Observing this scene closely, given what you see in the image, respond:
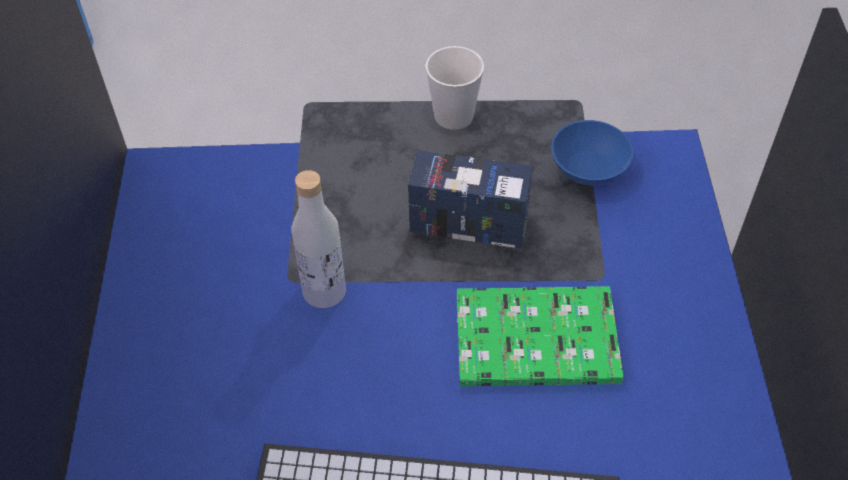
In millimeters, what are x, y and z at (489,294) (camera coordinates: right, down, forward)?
(89, 74, 1410)

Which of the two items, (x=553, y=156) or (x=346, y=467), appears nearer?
(x=346, y=467)

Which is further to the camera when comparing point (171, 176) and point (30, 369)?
point (171, 176)

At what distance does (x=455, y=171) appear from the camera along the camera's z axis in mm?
1428

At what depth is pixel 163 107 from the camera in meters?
2.61

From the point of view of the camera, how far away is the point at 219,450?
4.233 ft

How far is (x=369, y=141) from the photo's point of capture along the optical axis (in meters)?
1.61

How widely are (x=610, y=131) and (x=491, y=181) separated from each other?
257 mm

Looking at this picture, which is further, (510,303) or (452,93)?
(452,93)

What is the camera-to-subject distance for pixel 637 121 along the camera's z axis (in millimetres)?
2560

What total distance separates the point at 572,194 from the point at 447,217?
20.7cm

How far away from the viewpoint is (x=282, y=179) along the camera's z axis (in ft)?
5.12

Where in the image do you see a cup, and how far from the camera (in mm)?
(454, 98), 1555 mm

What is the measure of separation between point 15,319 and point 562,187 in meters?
0.79

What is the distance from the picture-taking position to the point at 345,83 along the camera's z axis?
2.65m

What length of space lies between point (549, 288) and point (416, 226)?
212 millimetres

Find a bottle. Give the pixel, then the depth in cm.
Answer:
(317,245), 130.9 cm

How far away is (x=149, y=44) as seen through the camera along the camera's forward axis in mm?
2752

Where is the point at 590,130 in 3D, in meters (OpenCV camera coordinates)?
(0.252, -0.166, 1.579)
